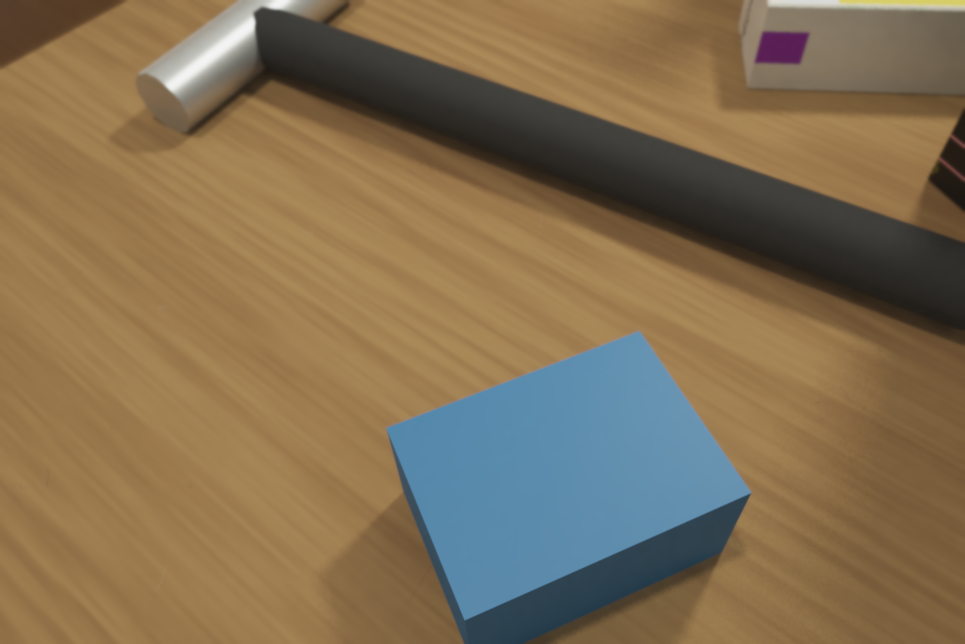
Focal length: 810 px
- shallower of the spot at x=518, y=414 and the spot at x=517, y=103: the spot at x=518, y=414
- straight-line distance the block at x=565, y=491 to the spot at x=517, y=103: 6.2 inches
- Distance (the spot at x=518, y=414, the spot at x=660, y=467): 1.4 inches
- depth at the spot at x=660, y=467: 7.5 inches
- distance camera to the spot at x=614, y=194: 11.2 inches
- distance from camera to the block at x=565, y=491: 7.4 inches
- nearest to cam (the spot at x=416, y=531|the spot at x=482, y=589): the spot at x=482, y=589
